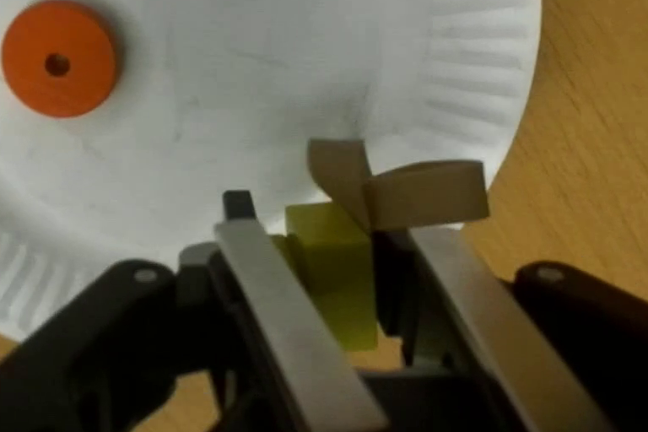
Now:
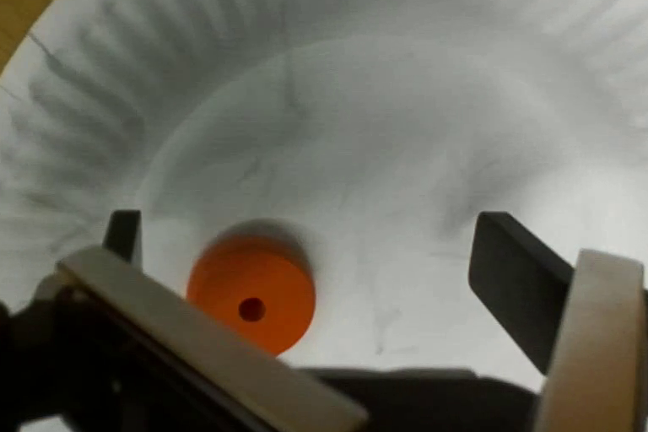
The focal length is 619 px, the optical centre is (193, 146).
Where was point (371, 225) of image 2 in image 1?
[182, 13]
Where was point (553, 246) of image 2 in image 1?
[343, 61]
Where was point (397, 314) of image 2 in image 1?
[198, 105]
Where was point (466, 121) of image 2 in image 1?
out of view
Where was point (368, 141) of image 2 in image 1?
out of view
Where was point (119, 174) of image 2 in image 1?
out of view
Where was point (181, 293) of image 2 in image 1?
[0, 49]
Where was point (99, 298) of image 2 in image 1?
on the gripper
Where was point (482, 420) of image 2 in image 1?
on the gripper
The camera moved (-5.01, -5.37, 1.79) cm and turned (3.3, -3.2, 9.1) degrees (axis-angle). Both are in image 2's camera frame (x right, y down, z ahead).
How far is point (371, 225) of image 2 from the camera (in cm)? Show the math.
In image 1: (182, 13)
Lens distortion: small
Without the rotation = (182, 13) rotated by (-3.3, 3.2, -9.1) degrees = (199, 50)
Shift in y = 50 - 225 = -175 px
Pixels from centre = 50 - 146 = -96 px
Depth = (focal length · move down - pixels from centre · move ahead) / shift = (619 · (-5.37) - (-96) · 1.79) / (-175) = (-3324.03 - (-171.84)) / (-175) = -3152.19 / (-175) = 18.0 cm
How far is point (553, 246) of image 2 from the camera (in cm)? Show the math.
In image 1: (343, 61)
Lens distortion: small
Without the rotation = (343, 61) rotated by (-3.3, 3.2, -9.1) degrees = (366, 70)
Shift in x = 366 - 553 = -187 px
Pixels from centre = 366 - 193 = 173 px
Depth = (focal length · move right - pixels from centre · move ahead) / shift = (619 · (-5.01) - 173 · 1.79) / (-187) = (-3101.19 - 309.67) / (-187) = -3410.86 / (-187) = 18.2 cm
